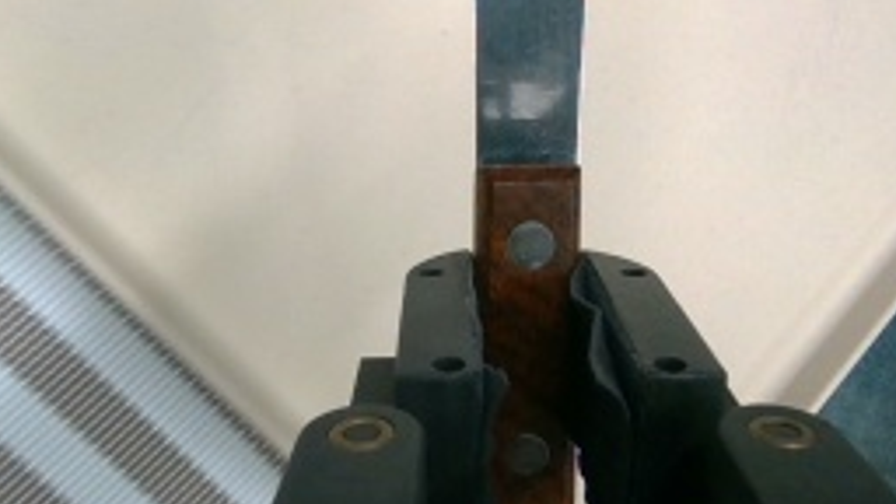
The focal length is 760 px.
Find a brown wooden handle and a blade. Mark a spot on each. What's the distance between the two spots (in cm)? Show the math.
Brown wooden handle: at (526, 246), depth ~ 9.9 cm
Blade: at (516, 78), depth ~ 9.2 cm
Offset in the image plane ~ 1.9 cm
Depth offset = 9.9 - 9.2 = 0.7 cm
Straight-line distance = sqrt(offset in the image plane**2 + depth offset**2) = sqrt(1.9**2 + 0.7**2) = 2.0 cm
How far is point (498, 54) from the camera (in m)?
0.09
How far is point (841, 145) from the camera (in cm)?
22.0
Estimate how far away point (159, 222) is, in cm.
15.8
